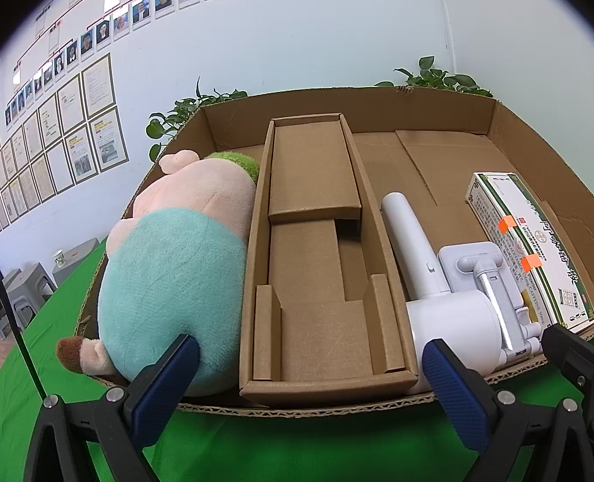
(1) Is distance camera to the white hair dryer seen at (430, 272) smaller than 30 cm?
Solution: yes
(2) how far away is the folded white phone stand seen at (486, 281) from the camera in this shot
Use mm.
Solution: 161 mm.
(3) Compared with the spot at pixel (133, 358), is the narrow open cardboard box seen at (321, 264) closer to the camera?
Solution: no
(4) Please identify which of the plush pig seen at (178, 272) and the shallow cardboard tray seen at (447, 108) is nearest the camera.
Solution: The plush pig.
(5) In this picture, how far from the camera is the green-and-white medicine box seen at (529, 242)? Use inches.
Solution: Around 6 in.
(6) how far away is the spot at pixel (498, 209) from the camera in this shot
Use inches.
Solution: The camera is 7 in from the spot at pixel (498, 209).
